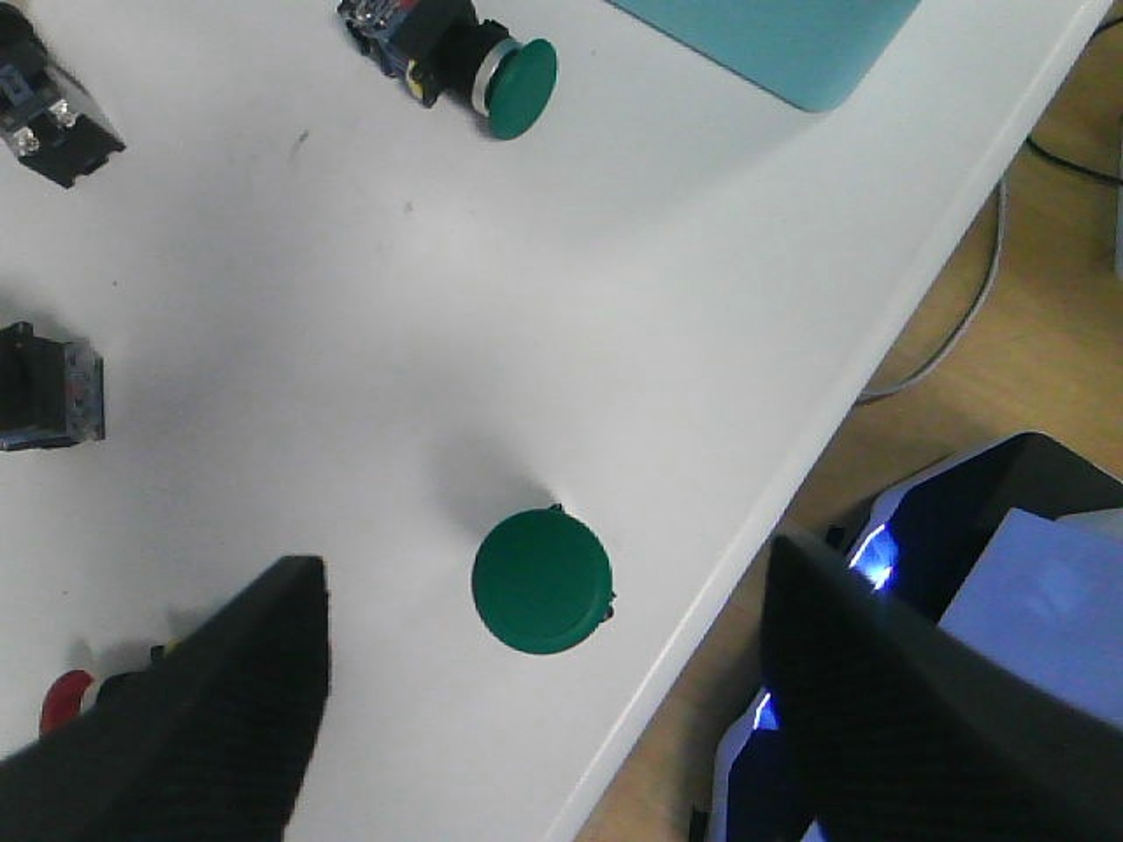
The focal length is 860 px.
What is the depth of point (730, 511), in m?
0.305
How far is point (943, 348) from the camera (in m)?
1.069
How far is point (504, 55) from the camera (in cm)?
30.5
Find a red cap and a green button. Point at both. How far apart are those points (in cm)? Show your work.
Red cap: pixel (64, 697), depth ≈ 28.0 cm
Green button: pixel (543, 579), depth ≈ 23.0 cm
Offset in the image plane ≈ 16.3 cm
Depth offset = 28.0 − 23.0 = 5.0 cm
Straight-line distance = √(offset in the image plane² + depth offset²) = √(16.3² + 5.0²) = 17.0 cm
